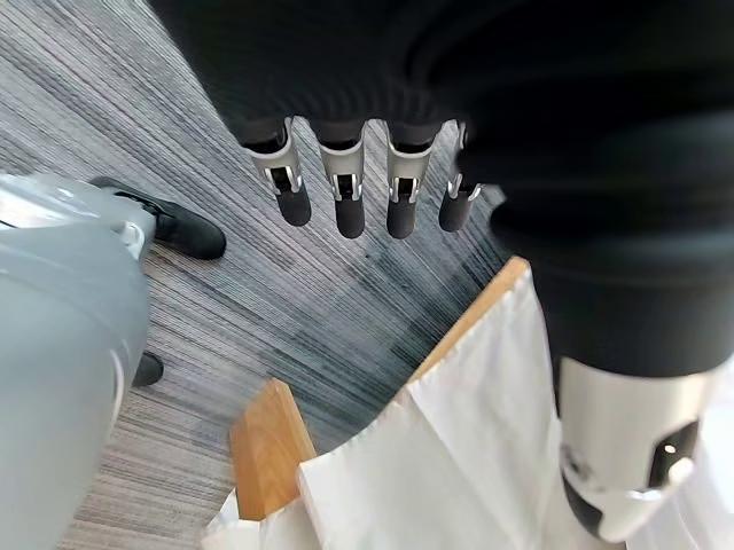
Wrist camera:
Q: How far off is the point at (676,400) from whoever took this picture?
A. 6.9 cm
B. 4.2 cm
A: A
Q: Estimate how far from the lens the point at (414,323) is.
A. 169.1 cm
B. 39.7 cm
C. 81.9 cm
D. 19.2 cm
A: C
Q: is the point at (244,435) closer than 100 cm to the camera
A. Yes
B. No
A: A
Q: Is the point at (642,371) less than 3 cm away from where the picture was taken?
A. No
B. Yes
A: A
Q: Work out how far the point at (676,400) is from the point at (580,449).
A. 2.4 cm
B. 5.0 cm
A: A
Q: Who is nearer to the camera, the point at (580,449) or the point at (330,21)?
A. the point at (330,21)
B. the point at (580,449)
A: A
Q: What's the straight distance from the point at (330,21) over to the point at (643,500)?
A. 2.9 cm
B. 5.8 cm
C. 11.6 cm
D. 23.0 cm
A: C
